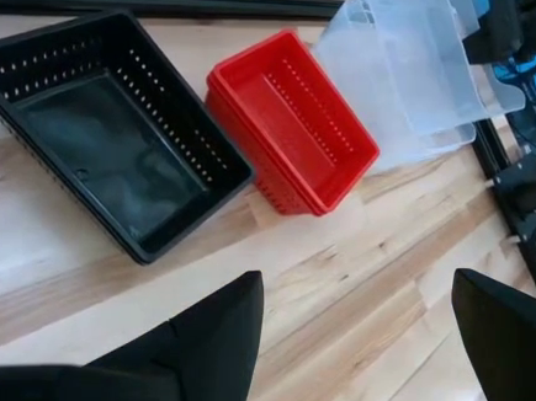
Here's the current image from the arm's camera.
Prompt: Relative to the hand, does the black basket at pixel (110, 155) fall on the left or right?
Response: Left.

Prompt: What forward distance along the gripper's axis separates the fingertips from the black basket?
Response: Roughly 217 millimetres.

